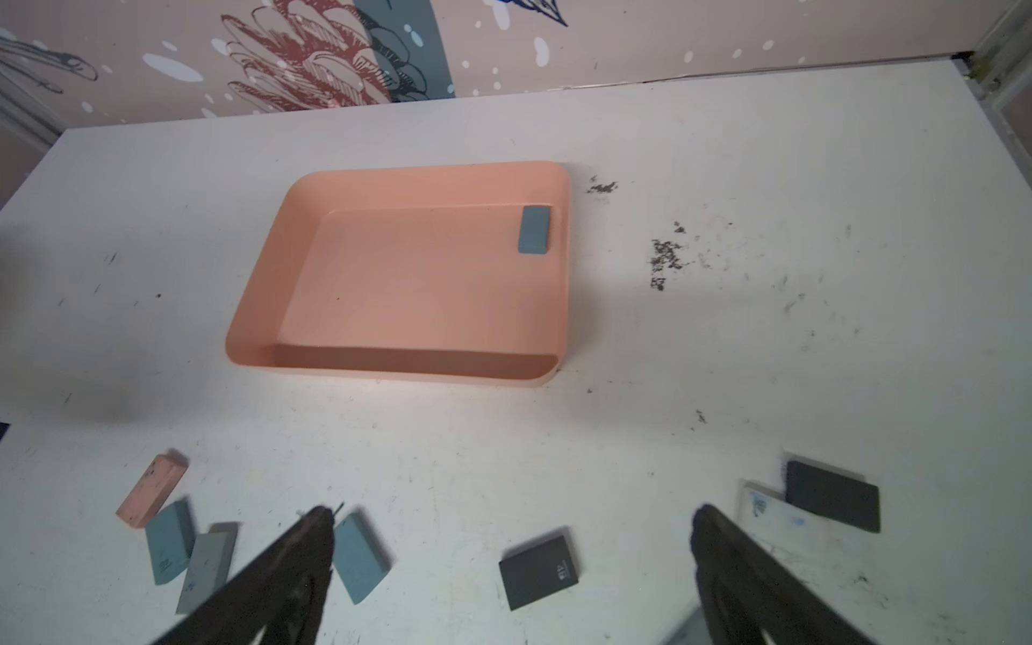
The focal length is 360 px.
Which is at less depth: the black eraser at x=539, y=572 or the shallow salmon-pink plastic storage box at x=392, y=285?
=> black eraser
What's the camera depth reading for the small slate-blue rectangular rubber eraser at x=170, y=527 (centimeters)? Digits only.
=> 26.4
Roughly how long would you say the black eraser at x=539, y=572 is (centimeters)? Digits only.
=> 4.5
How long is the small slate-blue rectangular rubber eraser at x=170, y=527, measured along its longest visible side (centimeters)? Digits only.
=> 4.7
